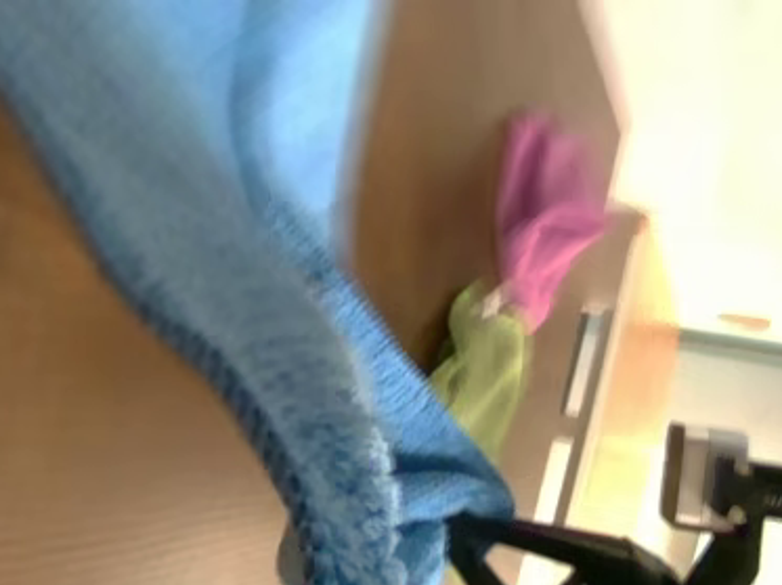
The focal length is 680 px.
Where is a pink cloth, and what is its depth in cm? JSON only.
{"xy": [552, 206], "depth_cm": 53.4}
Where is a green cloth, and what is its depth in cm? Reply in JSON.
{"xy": [476, 380], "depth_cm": 50.8}
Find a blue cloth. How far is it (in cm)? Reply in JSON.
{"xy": [221, 103], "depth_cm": 25.1}
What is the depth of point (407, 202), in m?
0.41
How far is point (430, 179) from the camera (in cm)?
43.3
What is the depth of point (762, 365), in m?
2.11
